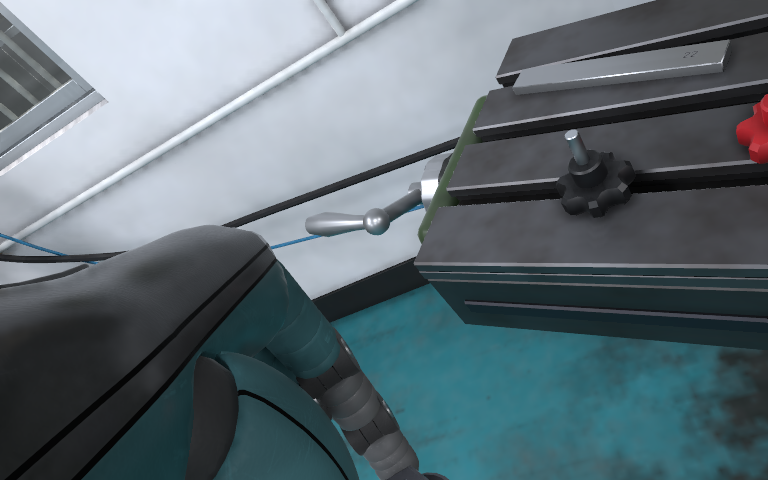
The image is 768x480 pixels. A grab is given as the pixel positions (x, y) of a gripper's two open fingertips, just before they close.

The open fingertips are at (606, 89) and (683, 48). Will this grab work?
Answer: No

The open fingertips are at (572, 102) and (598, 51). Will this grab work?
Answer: Yes

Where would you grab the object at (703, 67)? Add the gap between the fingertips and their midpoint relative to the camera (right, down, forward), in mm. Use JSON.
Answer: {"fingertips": [[601, 94], [621, 52]], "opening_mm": 44, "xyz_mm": [163, -119, 419]}

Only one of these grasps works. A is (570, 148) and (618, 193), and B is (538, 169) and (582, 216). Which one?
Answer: A

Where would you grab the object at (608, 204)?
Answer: [[549, 194], [622, 143]]

